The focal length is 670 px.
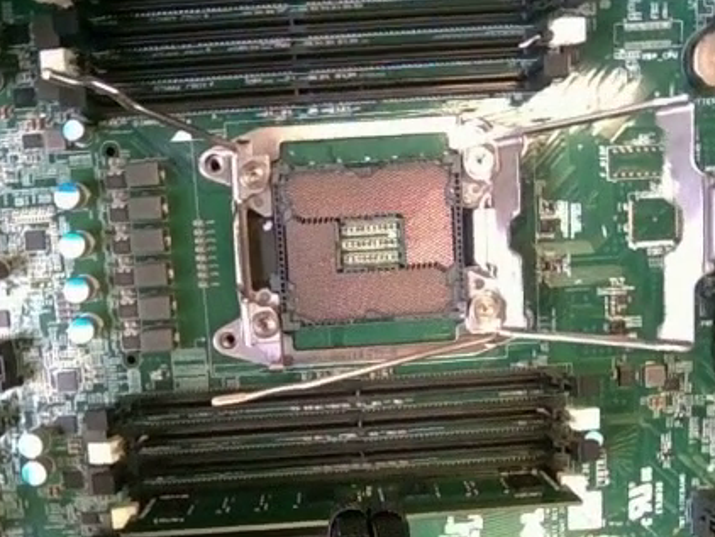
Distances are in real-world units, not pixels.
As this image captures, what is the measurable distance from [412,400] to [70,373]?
11.2cm

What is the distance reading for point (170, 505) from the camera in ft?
0.655

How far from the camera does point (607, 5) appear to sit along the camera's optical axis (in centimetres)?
21.8

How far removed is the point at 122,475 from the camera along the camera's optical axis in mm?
197

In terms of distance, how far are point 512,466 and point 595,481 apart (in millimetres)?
31

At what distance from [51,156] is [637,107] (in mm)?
181

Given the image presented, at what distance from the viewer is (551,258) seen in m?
0.220

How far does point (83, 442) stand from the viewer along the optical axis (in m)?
0.210

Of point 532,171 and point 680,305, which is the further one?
point 532,171

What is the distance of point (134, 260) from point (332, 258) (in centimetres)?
6.3

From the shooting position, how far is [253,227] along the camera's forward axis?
0.212m

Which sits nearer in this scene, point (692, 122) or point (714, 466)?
point (692, 122)

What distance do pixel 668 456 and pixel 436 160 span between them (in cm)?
12.6

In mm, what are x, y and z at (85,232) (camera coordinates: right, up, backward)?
(-85, 11, -206)

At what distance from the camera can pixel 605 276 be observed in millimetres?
221

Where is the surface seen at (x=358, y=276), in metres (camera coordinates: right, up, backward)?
(0.000, -0.003, -0.214)

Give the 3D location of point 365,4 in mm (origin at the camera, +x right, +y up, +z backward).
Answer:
(2, 80, -211)

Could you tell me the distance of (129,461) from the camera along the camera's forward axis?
0.204 meters

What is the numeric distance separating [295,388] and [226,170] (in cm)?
7.2

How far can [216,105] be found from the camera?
208mm

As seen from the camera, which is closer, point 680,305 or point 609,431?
point 680,305
